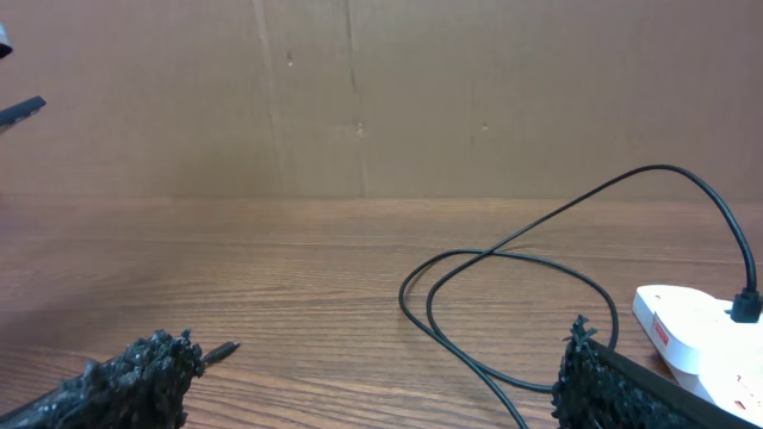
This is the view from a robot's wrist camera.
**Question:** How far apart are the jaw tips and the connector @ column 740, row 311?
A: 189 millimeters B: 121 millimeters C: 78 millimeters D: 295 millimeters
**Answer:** D: 295 millimeters

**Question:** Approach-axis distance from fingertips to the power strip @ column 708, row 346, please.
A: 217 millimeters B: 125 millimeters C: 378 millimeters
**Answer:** B: 125 millimeters

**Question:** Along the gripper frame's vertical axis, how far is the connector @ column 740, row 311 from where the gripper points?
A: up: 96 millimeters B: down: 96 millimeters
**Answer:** B: down: 96 millimeters

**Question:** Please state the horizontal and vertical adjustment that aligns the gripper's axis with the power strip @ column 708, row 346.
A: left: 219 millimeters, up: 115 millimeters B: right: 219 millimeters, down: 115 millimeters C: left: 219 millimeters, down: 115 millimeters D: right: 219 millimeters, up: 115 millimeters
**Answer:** B: right: 219 millimeters, down: 115 millimeters

